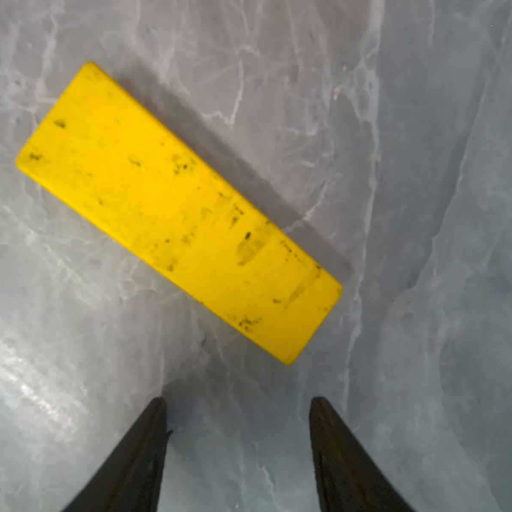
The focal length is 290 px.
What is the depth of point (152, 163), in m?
0.073
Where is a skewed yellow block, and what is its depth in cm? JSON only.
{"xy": [100, 153], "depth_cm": 7.0}
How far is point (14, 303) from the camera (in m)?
0.083
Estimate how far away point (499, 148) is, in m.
0.113
